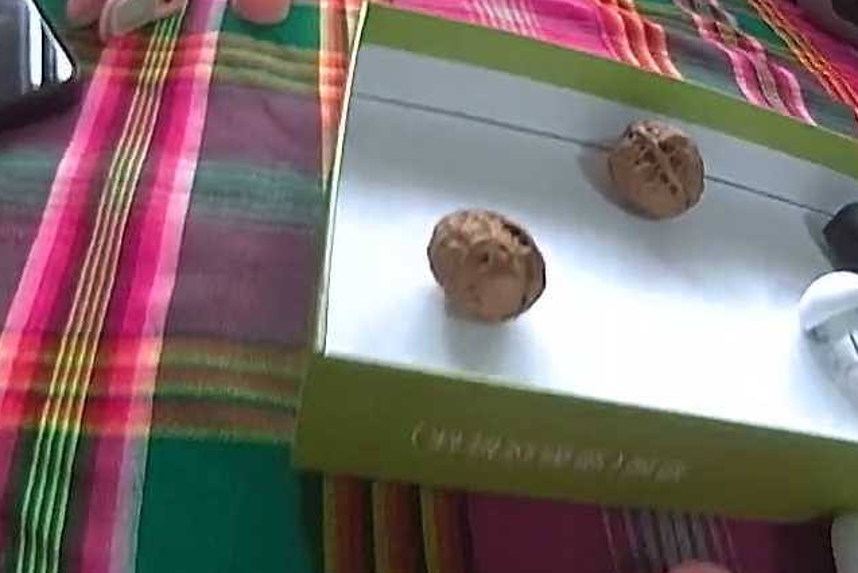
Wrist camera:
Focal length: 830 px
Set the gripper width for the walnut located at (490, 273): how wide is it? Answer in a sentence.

I'd put it at 2.7cm.

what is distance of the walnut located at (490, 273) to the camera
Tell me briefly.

Estimated at 18.7cm.

